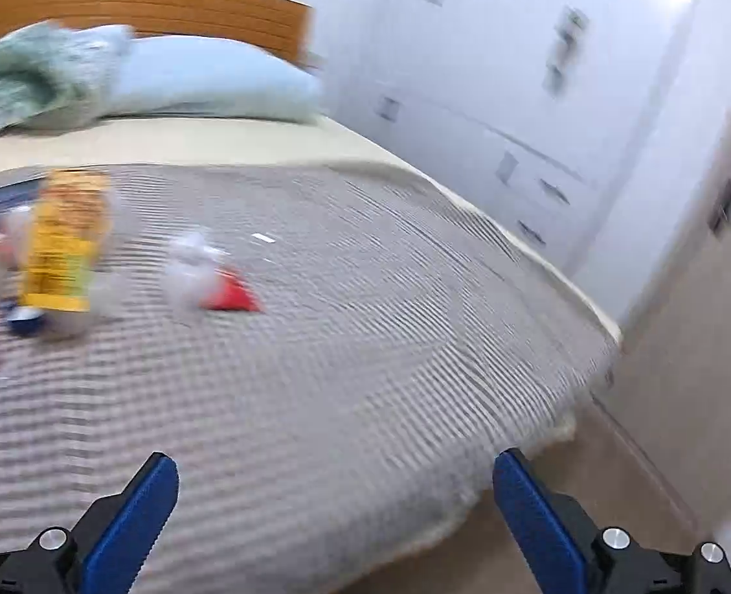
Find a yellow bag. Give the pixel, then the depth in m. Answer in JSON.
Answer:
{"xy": [64, 239], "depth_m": 0.276}

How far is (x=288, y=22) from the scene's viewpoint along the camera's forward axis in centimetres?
168.4

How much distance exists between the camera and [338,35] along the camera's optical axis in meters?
1.95

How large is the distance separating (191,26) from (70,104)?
1001 mm

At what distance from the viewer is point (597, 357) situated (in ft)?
2.15

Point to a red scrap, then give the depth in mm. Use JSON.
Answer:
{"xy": [232, 297], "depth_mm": 406}

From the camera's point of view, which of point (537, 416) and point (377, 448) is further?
point (537, 416)

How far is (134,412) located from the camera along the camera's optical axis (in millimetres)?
255

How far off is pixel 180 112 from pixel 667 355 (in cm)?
185.0

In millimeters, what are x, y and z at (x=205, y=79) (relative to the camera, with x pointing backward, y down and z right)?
(-1102, -734, -502)

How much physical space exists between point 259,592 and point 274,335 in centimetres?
24.7

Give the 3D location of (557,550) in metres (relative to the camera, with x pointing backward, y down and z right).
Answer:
(-0.069, 0.055, 0.045)

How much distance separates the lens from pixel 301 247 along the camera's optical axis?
1.915ft

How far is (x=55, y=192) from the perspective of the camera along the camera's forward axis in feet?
0.97

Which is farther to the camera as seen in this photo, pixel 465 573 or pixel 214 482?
pixel 465 573

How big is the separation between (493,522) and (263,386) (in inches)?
30.43

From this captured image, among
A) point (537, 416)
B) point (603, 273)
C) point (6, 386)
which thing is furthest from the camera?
point (603, 273)

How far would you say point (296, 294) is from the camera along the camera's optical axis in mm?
473

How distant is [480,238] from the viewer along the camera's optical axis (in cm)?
94.3
